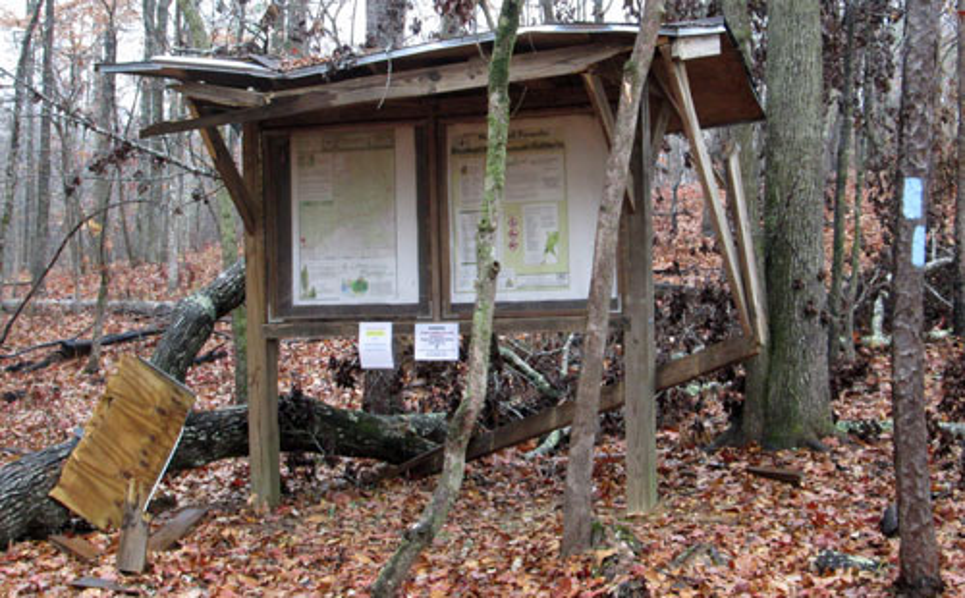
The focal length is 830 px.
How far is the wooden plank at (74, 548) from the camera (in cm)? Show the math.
Edge pixels: (50, 535), (95, 561)
True span ≈ 35.8 cm
Span in pixels = sqrt((95 - 50)^2 + (561 - 535)^2) = 52 px
Distance = focal length * true span / span in pixels = 830 * 35.8 / 52 = 571.4 cm
